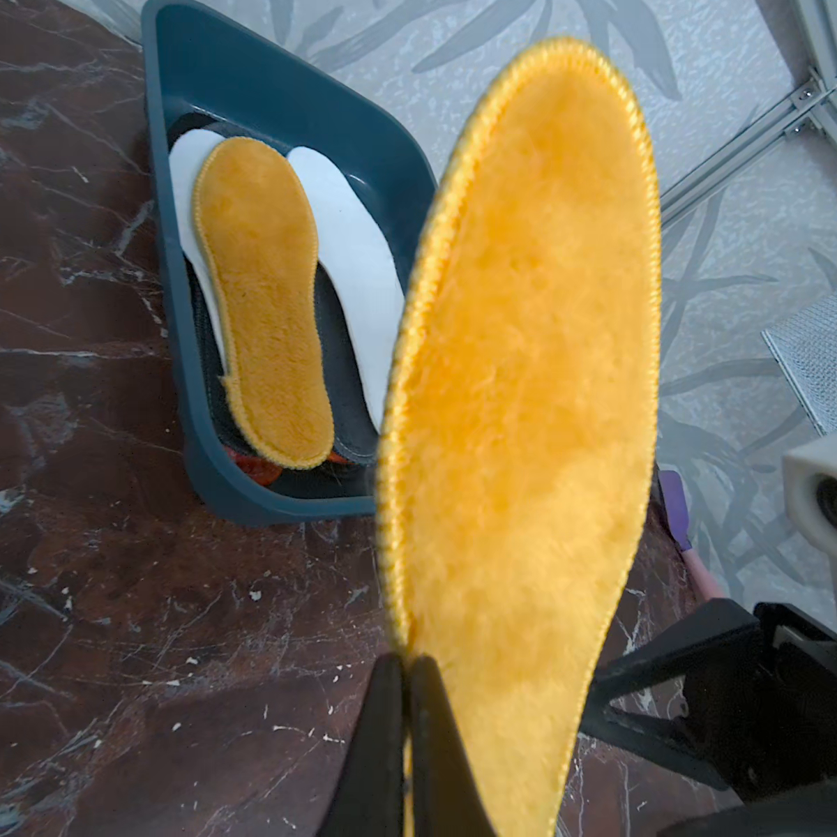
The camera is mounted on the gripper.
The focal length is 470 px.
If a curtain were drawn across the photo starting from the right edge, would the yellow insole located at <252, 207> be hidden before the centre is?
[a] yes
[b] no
[b] no

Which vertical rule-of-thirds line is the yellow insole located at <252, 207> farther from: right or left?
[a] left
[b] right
[b] right

